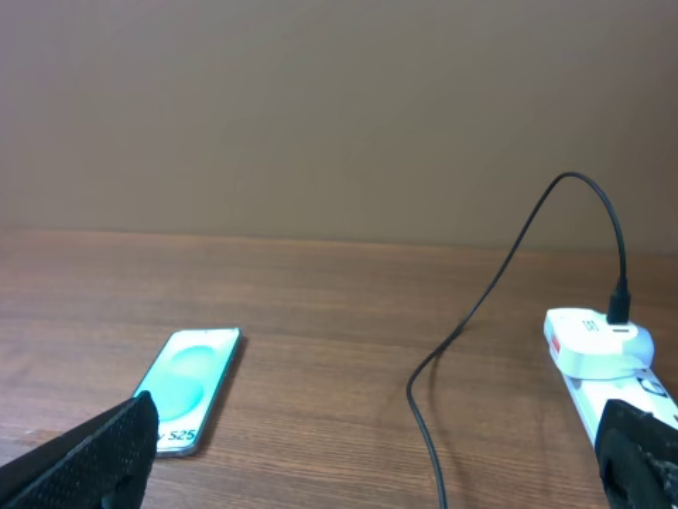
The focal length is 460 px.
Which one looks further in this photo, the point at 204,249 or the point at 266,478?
the point at 204,249

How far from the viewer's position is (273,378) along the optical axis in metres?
0.398

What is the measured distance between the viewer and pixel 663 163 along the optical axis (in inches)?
20.45

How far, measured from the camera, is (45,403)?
39.0 centimetres

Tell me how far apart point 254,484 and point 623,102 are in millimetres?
543

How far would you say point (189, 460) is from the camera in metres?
0.325

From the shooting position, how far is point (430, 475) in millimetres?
296

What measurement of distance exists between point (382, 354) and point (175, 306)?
244 millimetres

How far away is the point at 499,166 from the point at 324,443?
1.328 feet

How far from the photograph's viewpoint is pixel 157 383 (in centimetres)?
39.0

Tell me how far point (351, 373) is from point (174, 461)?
0.486 feet

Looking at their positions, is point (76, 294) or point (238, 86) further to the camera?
point (238, 86)

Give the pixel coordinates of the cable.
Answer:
[485,294]

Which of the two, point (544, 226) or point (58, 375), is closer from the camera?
point (58, 375)

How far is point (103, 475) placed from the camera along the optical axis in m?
0.081

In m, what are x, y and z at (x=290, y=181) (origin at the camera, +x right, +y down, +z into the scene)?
(-0.066, -0.101, 0.642)

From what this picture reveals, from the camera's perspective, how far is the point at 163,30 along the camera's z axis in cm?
59.2

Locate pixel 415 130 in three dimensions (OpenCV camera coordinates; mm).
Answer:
(98, -156, 573)
